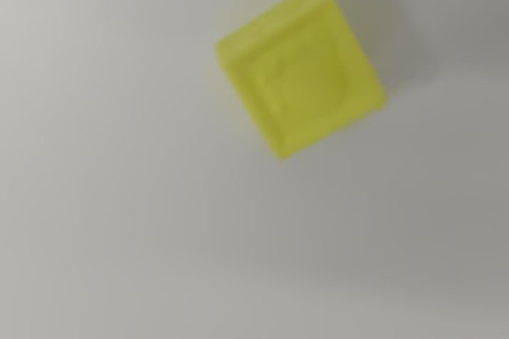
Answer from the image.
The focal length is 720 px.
The real-world width of the small translucent yellow cube is close to 0.054 meters.
